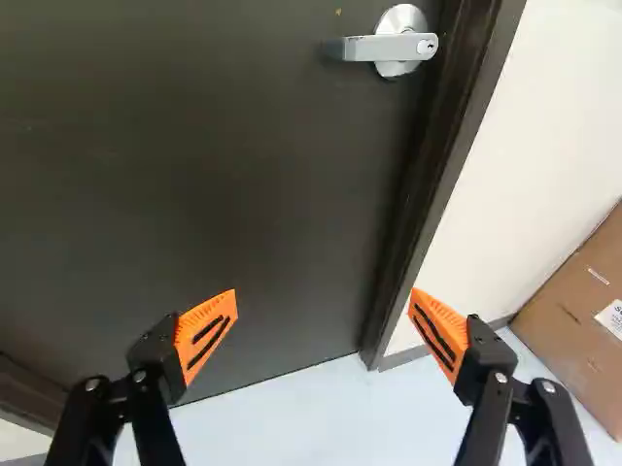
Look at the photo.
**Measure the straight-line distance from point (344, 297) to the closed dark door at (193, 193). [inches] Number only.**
19.0

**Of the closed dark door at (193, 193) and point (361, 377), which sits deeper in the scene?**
point (361, 377)

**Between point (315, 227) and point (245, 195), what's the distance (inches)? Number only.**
6.1

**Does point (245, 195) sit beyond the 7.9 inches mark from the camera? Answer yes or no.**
yes

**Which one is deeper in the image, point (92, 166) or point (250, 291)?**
point (250, 291)

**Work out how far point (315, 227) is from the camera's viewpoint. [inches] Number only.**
19.2

